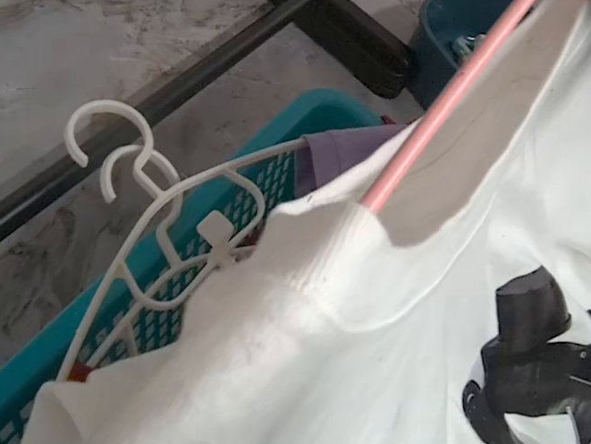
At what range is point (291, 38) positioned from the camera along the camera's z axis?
56.0 centimetres

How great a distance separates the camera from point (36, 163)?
0.41 meters

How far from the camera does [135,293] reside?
268mm

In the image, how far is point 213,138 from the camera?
1.561ft

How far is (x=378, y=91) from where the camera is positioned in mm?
561

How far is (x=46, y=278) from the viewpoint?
38.3cm

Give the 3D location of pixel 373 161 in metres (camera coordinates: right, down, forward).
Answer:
(0.020, -0.015, 0.152)

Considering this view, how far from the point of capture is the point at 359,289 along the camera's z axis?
0.396 ft

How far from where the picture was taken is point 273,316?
10.9 cm

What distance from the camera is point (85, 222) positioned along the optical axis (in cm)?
40.8
